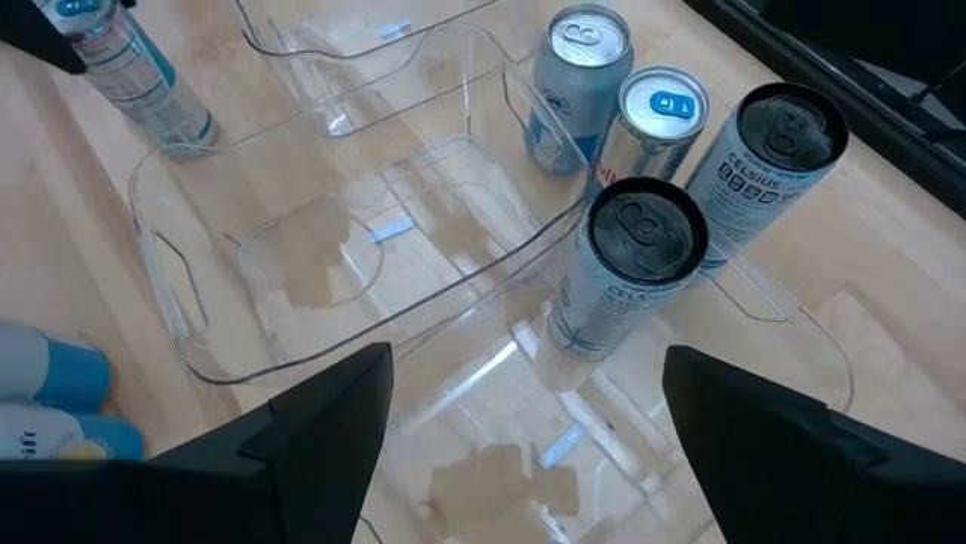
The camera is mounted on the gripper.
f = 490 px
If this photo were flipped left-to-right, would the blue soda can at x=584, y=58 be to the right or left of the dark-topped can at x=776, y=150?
Right

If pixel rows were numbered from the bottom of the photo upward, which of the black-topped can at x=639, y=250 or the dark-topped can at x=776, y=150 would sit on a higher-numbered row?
The dark-topped can

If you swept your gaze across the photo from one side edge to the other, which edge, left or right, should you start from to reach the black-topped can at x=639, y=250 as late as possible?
Left

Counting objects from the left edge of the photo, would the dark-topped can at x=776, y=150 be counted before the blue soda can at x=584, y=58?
No

